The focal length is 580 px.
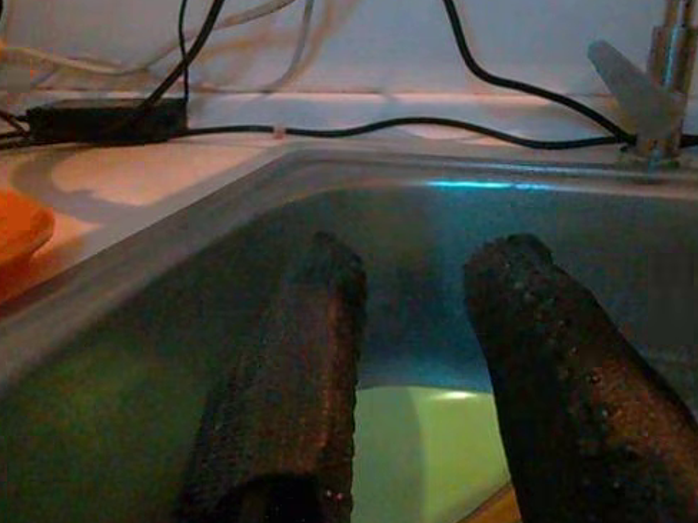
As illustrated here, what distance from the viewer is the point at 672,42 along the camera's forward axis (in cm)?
34.9

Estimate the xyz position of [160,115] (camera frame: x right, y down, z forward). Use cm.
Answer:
(-17.1, -13.4, 52.3)

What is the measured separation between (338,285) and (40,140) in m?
0.549

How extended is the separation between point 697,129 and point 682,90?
0.195 ft

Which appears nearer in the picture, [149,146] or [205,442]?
[205,442]

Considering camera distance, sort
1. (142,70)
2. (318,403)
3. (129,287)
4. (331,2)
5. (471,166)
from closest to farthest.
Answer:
(318,403)
(129,287)
(471,166)
(331,2)
(142,70)

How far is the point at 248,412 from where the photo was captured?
0.063 metres

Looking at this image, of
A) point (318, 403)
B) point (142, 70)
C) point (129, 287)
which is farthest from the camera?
point (142, 70)

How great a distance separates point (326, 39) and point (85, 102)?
0.249m

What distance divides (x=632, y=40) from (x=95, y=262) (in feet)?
1.239

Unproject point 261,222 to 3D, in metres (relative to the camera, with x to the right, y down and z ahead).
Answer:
(-0.054, -0.025, 0.359)

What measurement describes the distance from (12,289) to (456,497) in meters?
0.230

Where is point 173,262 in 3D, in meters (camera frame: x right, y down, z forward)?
(-0.088, 0.000, 0.295)

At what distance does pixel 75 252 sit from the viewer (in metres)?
0.299

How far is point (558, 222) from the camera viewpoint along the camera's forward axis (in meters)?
0.377

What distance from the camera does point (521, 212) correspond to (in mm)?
384

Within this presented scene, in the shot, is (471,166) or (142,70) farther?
(142,70)

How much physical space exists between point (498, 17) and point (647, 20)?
0.341 feet

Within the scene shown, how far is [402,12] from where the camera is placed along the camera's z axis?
17.66 inches

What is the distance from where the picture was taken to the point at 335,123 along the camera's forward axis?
0.499 meters

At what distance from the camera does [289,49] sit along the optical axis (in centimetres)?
49.9

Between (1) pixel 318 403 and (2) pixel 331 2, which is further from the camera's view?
(2) pixel 331 2

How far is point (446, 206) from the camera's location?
0.398 m
